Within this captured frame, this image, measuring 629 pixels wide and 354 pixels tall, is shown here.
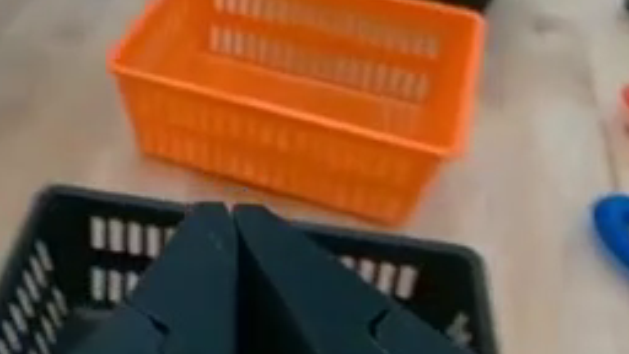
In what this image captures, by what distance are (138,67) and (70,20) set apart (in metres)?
0.122

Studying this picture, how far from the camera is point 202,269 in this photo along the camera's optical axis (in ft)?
0.273

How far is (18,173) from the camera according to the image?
36.1 cm

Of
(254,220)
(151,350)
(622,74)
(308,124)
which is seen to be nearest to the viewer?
(151,350)

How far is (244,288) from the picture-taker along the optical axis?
8.8 cm

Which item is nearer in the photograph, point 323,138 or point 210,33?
point 323,138

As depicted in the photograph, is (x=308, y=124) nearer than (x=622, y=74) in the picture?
Yes

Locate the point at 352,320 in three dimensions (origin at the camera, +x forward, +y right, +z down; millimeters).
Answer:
(75, 3, 13)

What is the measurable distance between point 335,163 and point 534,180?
0.376 feet

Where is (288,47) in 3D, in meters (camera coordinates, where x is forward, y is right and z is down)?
(0.427, -0.015, -0.069)

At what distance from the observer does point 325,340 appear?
0.233 feet

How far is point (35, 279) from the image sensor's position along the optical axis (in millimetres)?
268

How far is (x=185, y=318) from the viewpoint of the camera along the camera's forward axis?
0.237 feet

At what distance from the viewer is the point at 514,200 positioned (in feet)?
1.296

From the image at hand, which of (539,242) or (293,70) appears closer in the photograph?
(539,242)

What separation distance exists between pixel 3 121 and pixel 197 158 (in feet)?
0.354

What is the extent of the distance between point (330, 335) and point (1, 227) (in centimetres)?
29.8

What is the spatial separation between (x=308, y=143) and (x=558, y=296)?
0.119 meters

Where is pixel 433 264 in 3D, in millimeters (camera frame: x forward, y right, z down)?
(288, 38, 29)

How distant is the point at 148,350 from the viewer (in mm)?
66

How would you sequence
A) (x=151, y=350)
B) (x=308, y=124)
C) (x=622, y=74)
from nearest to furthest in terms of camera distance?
(x=151, y=350)
(x=308, y=124)
(x=622, y=74)

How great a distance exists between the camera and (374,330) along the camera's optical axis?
0.241 ft

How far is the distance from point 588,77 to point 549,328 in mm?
186
